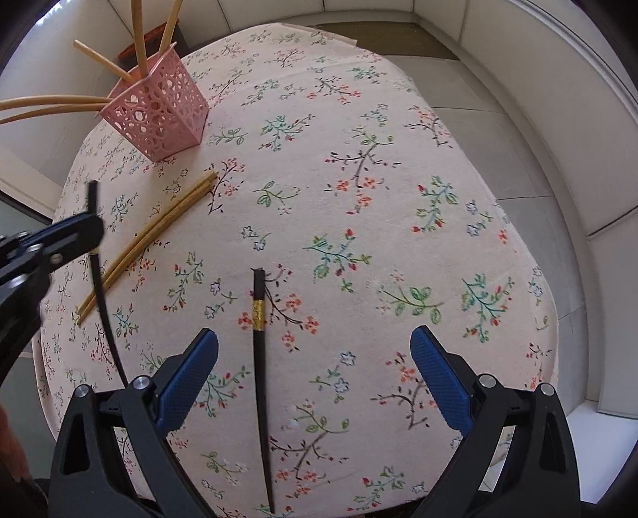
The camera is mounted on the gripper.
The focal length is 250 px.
**Question:** If I'm looking through this camera, how far away is point (x=401, y=260), in cm? Digits only.
**Answer:** 15.6

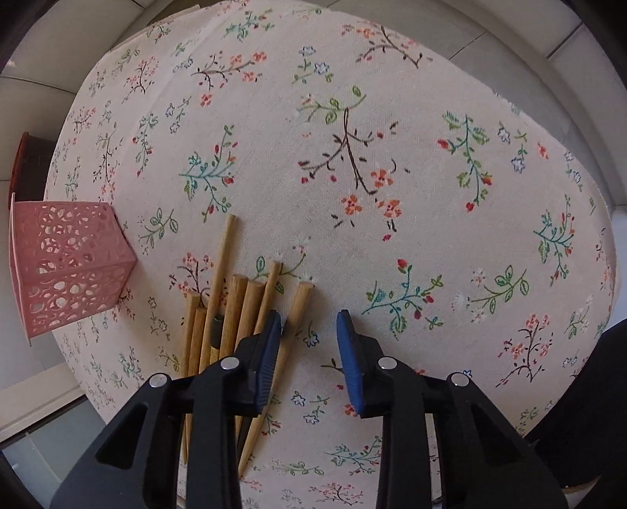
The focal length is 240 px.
**Question:** If I'm looking through this camera, how far away is point (x=164, y=365), in cm? Digits only.
**Answer:** 15.7

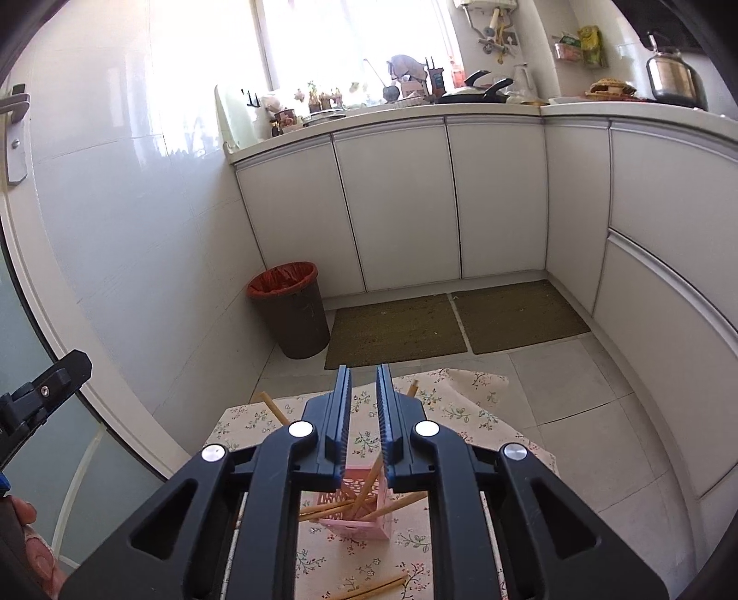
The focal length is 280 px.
**Question:** If I'm looking through this camera, how far away is point (x=472, y=160), in cm? Digits only.
**Answer:** 86.8

